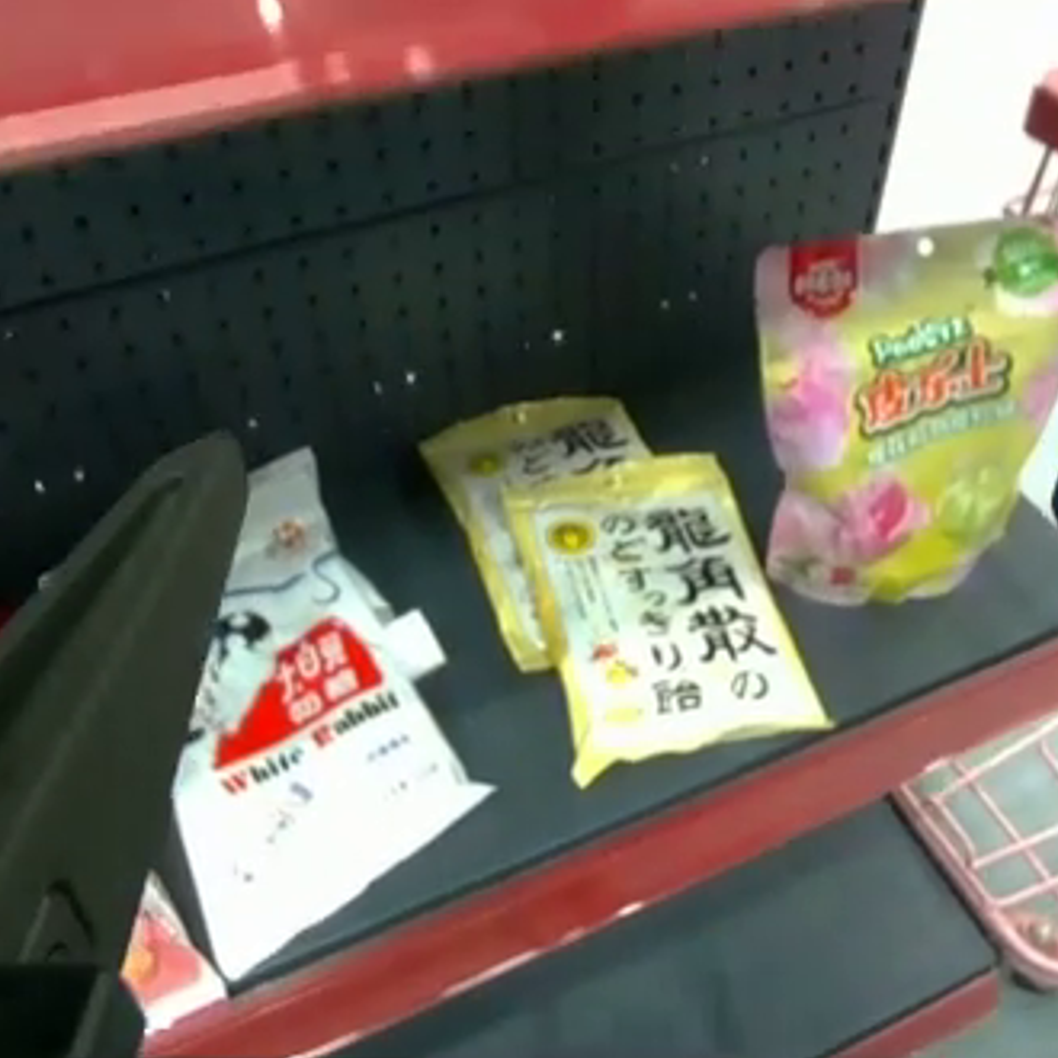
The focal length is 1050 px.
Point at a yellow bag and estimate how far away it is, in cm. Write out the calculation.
Position in the image: (684, 674)
Edges: (549, 639), (763, 584)
Size in the image = √((763 - 549)² + (639 - 584)²) = 221 px
True size ≈ 12.1 cm
Depth = focal length · true size / size in the image = 1050 · 12.1 / 221 = 57.5 cm
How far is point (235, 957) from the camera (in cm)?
45.2
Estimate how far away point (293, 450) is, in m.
0.63
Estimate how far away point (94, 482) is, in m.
0.59
